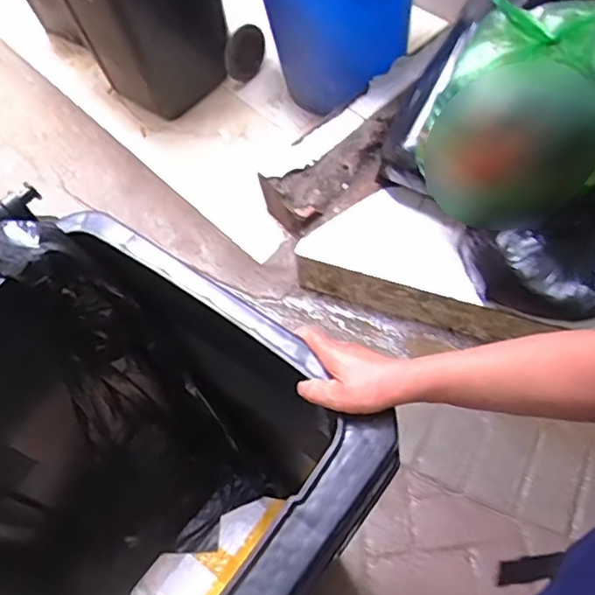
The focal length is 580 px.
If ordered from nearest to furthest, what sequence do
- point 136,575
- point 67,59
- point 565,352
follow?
point 565,352, point 136,575, point 67,59

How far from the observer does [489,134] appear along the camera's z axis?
1233 mm

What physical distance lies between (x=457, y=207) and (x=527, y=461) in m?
0.660

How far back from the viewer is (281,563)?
19.24 inches

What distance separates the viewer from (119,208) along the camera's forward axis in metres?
1.826

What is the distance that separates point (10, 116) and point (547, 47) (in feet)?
5.636

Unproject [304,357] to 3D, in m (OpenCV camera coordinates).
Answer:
(0.008, 0.061, 0.591)

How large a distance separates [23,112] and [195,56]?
0.655 m

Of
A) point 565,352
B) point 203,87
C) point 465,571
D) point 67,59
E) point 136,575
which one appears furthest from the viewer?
point 67,59

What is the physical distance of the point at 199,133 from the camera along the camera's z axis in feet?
6.422

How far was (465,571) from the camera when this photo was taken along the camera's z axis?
1228 mm

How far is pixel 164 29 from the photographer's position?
175.8cm

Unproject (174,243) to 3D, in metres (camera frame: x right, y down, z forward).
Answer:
(-0.363, -0.158, 1.753)

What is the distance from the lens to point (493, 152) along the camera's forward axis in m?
1.290

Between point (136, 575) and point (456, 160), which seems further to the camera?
point (456, 160)

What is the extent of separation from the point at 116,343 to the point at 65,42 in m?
1.708

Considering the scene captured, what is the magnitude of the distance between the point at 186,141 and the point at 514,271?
117.5cm

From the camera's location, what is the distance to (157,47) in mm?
1779

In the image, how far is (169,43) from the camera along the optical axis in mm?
1799

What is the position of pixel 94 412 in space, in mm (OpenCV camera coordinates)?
(-332, 189, 963)

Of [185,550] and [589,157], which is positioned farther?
[589,157]

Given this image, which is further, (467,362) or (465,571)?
(465,571)

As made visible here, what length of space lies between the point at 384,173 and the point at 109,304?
1.019 m
